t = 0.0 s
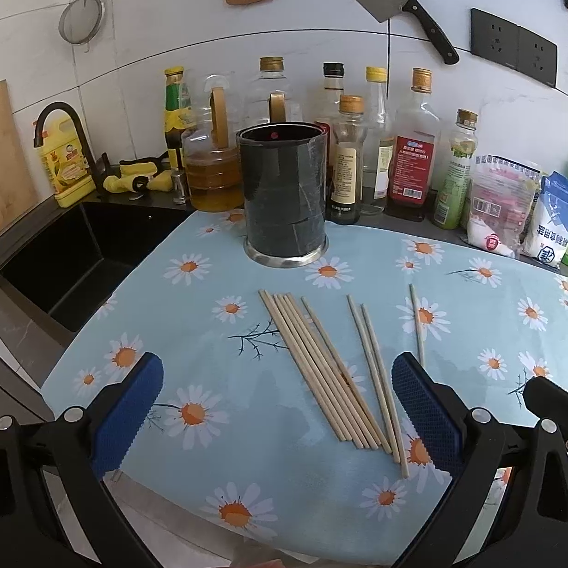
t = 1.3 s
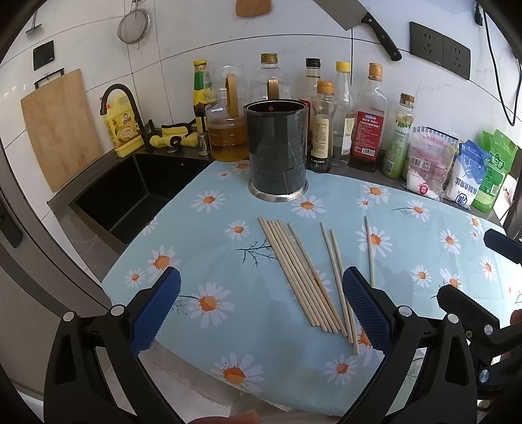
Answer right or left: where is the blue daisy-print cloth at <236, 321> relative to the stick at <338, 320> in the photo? left
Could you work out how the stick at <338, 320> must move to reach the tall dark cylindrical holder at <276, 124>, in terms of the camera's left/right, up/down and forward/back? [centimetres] left: 6.8 centimetres, up: 25.5 centimetres, forward: 7.5 centimetres
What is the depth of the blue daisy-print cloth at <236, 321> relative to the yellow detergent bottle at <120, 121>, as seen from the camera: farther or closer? closer
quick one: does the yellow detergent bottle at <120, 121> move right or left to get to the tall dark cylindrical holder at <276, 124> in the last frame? right
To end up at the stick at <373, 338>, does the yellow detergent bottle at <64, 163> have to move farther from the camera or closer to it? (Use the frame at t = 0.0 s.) closer
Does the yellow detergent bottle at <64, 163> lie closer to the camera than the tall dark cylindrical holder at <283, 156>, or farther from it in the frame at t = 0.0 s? farther
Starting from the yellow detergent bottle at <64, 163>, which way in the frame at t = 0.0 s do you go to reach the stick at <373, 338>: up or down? down
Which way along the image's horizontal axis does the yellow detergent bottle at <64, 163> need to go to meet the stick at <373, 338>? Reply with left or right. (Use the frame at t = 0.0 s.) right
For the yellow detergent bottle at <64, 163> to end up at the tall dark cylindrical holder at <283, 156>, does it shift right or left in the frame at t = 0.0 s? right
